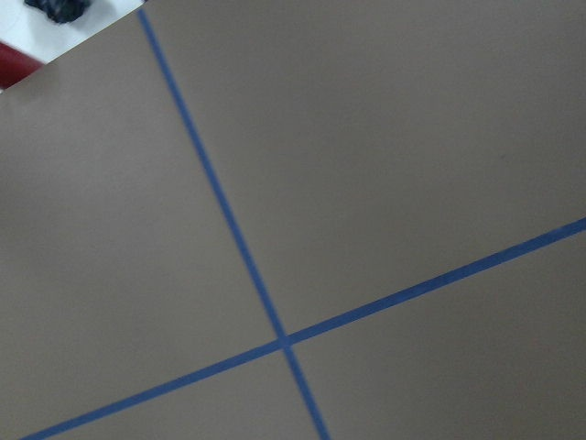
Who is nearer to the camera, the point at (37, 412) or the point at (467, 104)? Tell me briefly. The point at (467, 104), it seems.
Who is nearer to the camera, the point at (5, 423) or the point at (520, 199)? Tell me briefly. The point at (520, 199), it seems.
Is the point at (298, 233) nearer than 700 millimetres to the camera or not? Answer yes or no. Yes
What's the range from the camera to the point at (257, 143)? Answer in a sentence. Its depth is about 421 millimetres.
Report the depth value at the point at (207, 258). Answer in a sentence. Its depth is about 427 millimetres.
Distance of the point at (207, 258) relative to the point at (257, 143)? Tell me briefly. Estimated: 126 millimetres.
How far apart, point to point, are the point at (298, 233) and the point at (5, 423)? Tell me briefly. ~394 millimetres
